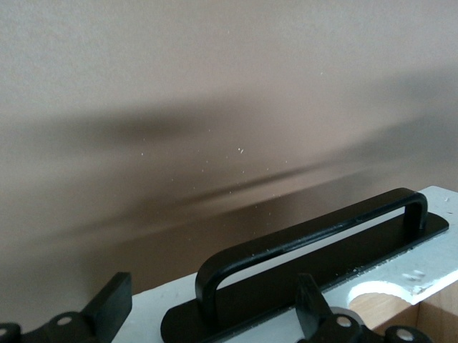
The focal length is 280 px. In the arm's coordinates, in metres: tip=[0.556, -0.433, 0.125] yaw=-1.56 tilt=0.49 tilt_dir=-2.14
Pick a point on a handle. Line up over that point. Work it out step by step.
Handle: at (242, 256)
Where the gripper would land: (166, 196)
Error right in the image ≈ 0.012 m
Error up in the image ≈ 0.020 m (measured parallel to the ground, though from here the point appears below the landing spot)
Image right, in the arm's axes = (cos(yaw), sin(yaw)) = (cos(-1.56), sin(-1.56)) = (0.011, -1.000)
Image up, in the arm's axes = (-sin(yaw), cos(yaw)) = (1.000, 0.011)
Move = error right · image right + error up · image up = 0.012 · (0.011, -1.000) + 0.020 · (1.000, 0.011) = (0.020, -0.012) m
Goal = tip + move = (0.556, -0.433) + (0.020, -0.012) = (0.576, -0.445) m
Distance to move = √(0.020² + (-0.012)²) = 0.023 m
Already lined up (within 0.02 m)? 0.023 ≥ 0.02, so no
